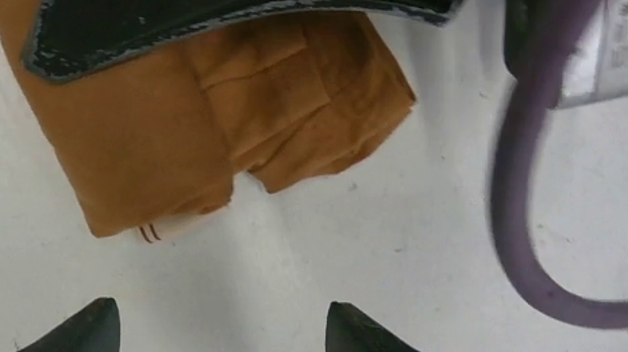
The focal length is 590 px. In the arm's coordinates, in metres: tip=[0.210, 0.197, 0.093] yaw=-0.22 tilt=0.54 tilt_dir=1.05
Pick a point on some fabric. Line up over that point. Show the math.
Fabric: pixel (273, 97)
Going straight down, the gripper lands at: (191, 228)
Gap right in the image ≈ 0.030 m
Gap up in the image ≈ 0.043 m
Image right, in the arm's axes = (cos(yaw), sin(yaw)) = (cos(-0.22), sin(-0.22)) = (0.976, -0.218)
Image up, in the arm's axes = (-sin(yaw), cos(yaw)) = (0.218, 0.976)
Move = gap right * image right + gap up * image up = 0.030 * (0.976, -0.218) + 0.043 * (0.218, 0.976) = (0.039, 0.035) m
Target = tip + move = (0.210, 0.197) + (0.039, 0.035) = (0.249, 0.232) m
Distance to move = sqrt(0.039^2 + 0.035^2) = 0.052 m
Lined up already (within 0.02 m)? 0.052 >= 0.02, so no
